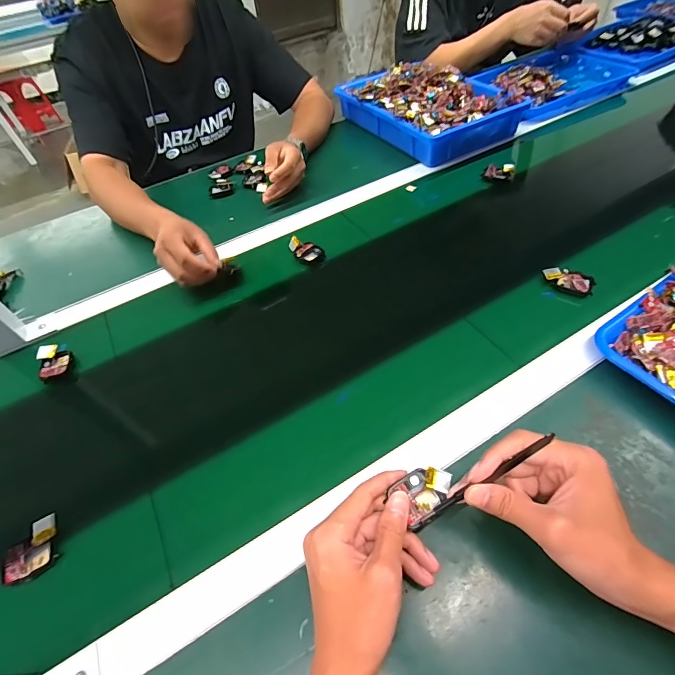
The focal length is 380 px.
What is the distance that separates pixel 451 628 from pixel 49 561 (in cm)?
35.6

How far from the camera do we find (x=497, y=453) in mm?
283

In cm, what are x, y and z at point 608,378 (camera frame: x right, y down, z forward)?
(28.7, 4.3, 40.2)

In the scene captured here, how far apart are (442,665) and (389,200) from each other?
0.623 metres

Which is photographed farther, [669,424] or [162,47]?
[162,47]

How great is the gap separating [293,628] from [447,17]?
130.2 cm

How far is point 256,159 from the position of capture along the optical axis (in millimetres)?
782

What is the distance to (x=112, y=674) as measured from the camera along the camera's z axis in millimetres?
292

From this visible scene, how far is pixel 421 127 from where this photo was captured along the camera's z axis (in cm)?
70.5

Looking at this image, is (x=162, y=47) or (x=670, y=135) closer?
(x=162, y=47)

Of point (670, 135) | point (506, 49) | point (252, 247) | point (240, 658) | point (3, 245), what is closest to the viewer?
point (240, 658)

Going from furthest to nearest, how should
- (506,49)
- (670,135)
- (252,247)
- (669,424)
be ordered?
(670,135) → (506,49) → (252,247) → (669,424)

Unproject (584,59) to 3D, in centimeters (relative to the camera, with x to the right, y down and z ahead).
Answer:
(61.1, -68.8, 93.7)

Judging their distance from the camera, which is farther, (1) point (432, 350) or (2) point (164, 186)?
(2) point (164, 186)

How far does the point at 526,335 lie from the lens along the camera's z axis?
457 millimetres

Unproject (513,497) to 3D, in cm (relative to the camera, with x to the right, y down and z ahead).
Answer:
(12.9, 11.7, 27.8)

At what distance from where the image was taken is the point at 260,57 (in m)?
0.812

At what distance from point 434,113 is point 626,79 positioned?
1.674ft

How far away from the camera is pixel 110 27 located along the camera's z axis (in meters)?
0.706

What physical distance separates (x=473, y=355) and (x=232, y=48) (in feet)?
2.652

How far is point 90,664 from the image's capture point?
0.968ft

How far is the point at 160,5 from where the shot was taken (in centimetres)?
69.0

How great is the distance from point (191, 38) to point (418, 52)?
1.960ft
